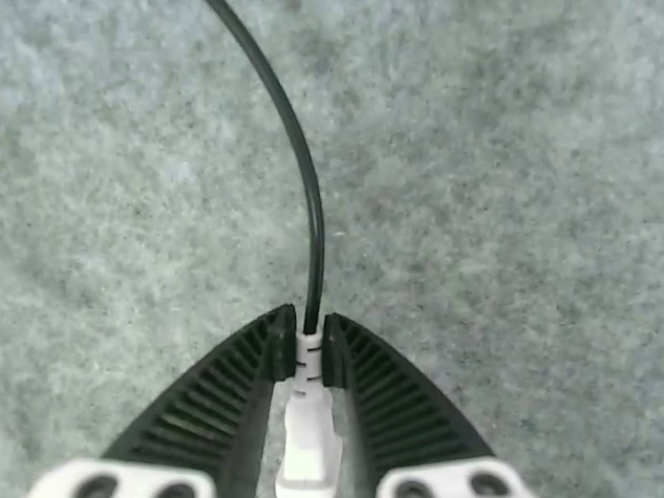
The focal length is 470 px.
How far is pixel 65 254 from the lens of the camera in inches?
5.37

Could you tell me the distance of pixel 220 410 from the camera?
0.09 m

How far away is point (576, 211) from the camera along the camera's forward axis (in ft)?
0.42

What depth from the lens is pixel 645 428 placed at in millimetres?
134

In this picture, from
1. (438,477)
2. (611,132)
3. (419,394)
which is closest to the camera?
(438,477)

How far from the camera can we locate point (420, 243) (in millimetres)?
131

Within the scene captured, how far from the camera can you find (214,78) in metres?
0.13

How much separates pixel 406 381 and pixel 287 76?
0.09 metres

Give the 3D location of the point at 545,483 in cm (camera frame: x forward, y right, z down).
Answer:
(13.7, 6.2, 6.8)

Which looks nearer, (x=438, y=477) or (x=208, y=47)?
(x=438, y=477)

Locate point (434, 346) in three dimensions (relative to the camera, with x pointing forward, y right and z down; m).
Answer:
(0.134, 0.029, 0.028)

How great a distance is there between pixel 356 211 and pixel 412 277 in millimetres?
24

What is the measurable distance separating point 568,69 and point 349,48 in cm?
5.9

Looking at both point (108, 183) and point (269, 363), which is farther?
point (108, 183)

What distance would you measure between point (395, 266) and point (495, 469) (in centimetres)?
6.5

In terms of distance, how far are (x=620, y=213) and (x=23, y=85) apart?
0.17 metres

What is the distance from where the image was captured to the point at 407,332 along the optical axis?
134 millimetres

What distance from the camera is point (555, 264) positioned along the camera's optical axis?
0.13 meters

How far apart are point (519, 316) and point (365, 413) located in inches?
2.46

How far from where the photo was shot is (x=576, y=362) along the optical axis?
13.3 cm

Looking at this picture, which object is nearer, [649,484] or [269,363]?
[269,363]

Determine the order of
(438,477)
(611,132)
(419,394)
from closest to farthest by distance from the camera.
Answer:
(438,477) < (419,394) < (611,132)

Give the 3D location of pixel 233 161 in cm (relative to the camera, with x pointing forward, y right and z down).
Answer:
(13.2, -2.7, -2.4)
